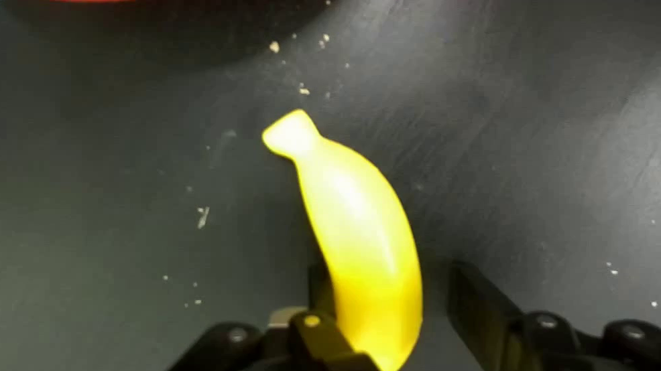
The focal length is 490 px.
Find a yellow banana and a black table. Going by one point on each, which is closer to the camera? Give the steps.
Yellow banana: pixel (367, 228), depth ≈ 14.6 cm
Black table: pixel (69, 268), depth ≈ 19.3 cm
Comparison: 14.6 < 19.3
Closer: yellow banana
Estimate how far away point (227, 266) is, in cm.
18.5
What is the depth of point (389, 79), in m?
0.157
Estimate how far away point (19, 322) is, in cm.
20.4
